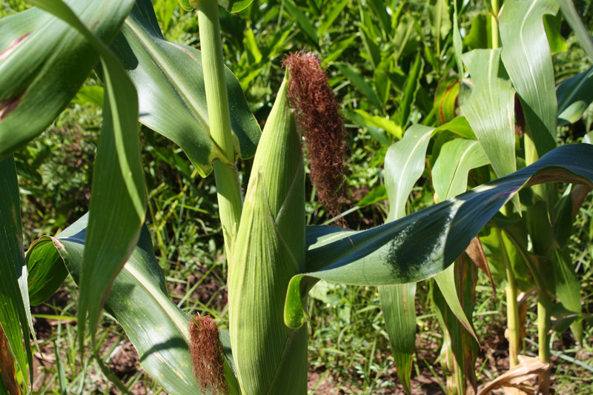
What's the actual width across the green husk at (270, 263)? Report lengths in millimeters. Around 58 mm across.
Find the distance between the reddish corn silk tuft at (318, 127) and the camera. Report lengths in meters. I'd estimate 0.456 m.
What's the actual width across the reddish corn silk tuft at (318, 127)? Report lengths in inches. It's about 1.3 in across.
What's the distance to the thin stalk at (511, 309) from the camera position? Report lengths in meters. It's 0.857 m away.
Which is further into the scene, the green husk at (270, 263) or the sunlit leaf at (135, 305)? The more distant is the sunlit leaf.
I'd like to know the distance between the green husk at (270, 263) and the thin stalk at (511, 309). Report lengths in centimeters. That's roughly 50.3 cm.
